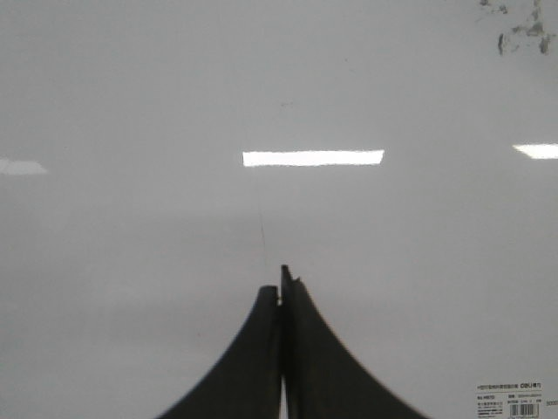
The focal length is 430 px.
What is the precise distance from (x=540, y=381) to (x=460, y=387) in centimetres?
5.7

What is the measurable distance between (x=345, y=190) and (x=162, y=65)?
0.16 meters

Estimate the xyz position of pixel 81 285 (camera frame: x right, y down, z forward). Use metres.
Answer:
(-0.141, 0.062, 0.314)

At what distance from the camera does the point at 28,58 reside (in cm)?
31.3

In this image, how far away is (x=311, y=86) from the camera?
1.016 feet

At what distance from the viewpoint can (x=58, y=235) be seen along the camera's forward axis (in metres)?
0.31

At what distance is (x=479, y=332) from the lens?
310mm

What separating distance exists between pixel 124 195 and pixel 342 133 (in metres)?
0.16

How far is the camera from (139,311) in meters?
0.31

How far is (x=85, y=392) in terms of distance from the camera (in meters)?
0.32

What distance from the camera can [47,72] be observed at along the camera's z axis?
0.31 meters

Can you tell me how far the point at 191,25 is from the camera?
0.31m

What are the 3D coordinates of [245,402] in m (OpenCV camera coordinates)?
(-0.005, 0.030, 0.065)
